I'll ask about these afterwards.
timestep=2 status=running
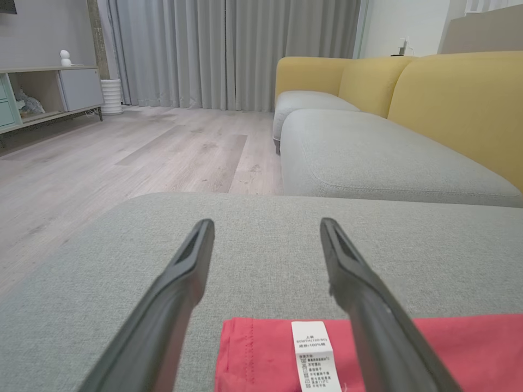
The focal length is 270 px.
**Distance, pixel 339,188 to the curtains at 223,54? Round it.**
Around 338 cm, point to point.

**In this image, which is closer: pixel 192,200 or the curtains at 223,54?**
Pretty sure it's pixel 192,200.

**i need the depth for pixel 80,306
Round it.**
Around 24 cm.

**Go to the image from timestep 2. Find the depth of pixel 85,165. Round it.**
It's roughly 157 cm from the lens.

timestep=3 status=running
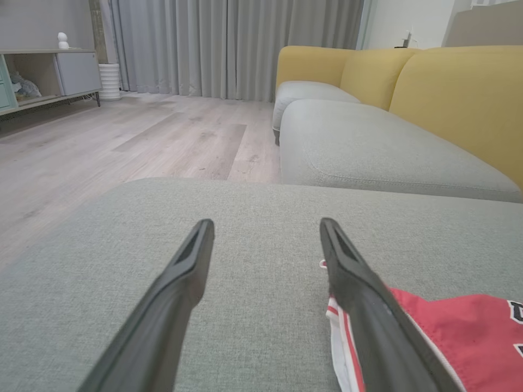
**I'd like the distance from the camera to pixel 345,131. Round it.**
86 cm or so.

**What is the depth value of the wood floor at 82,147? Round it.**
162 cm or so.

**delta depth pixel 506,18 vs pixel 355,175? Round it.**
About 53 cm.

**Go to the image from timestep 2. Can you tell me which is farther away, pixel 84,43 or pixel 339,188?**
Looks like pixel 84,43.

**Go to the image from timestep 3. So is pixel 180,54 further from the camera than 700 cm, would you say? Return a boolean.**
false

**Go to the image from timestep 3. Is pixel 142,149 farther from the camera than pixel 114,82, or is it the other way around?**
Pixel 114,82 is more distant.

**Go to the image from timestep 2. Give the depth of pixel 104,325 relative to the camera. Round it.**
Close to 22 cm.

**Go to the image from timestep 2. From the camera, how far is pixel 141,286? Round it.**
26 cm, roughly.

